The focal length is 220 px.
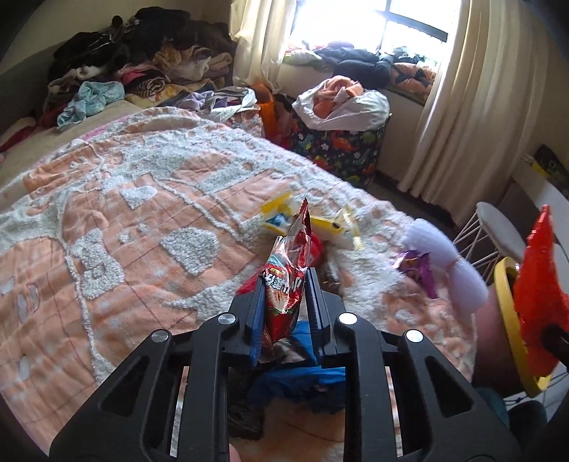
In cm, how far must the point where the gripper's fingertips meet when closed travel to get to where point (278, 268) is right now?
2.0

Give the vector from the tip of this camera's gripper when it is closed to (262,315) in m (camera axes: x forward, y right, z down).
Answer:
(-0.039, -0.009, 0.005)

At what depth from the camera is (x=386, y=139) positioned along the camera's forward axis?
118.4 centimetres

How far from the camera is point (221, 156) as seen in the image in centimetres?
31.1

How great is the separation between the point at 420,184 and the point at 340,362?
132.8 cm

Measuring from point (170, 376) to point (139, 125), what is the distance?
52.1 cm

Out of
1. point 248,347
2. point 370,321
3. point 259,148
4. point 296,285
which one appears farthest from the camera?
point 259,148

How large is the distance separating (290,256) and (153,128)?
18.23 inches

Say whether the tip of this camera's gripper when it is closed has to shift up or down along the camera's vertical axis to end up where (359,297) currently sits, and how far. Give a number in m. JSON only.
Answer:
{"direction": "down", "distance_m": 0.031}

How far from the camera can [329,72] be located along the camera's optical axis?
1.18 m

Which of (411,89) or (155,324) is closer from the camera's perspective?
(155,324)

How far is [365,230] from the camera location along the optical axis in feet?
0.86

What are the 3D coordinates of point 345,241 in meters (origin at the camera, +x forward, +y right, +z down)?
(0.204, 0.059, 0.014)

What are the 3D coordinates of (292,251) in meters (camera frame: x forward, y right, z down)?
(0.125, 0.005, 0.014)

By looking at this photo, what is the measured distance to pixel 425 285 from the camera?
0.18m

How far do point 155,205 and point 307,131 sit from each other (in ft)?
3.18

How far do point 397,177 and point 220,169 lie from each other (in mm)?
1275

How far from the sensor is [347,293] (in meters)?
0.19

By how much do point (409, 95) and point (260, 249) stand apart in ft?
4.44

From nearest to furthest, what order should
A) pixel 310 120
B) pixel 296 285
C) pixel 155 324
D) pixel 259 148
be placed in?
pixel 296 285 → pixel 155 324 → pixel 259 148 → pixel 310 120

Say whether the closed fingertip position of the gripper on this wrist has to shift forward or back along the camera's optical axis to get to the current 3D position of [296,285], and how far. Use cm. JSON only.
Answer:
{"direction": "back", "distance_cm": 2.1}

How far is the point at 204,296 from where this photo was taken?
0.514 ft

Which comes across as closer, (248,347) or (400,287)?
(248,347)

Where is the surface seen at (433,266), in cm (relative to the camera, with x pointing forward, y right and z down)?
(22.3, 18.6, 4.9)

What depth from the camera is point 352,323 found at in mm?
73

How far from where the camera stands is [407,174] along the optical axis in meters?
1.09

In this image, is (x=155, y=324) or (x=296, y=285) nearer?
(x=296, y=285)
